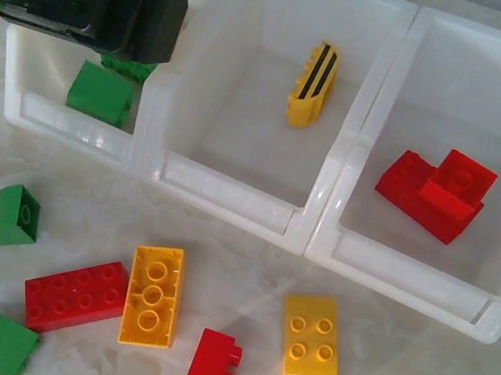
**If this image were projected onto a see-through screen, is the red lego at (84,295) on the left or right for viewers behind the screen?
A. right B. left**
A.

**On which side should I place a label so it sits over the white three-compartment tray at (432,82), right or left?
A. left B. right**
B.

